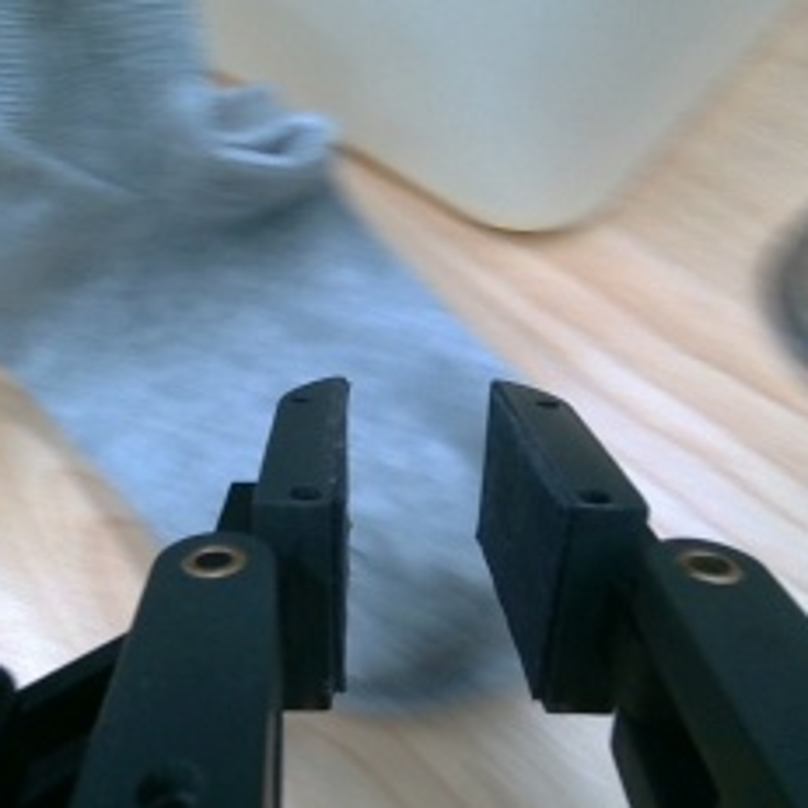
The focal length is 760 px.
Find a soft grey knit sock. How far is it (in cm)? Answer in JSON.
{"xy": [85, 201], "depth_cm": 12.8}
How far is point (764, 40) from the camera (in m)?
0.206
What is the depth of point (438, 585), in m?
0.122
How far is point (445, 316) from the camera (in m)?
0.163
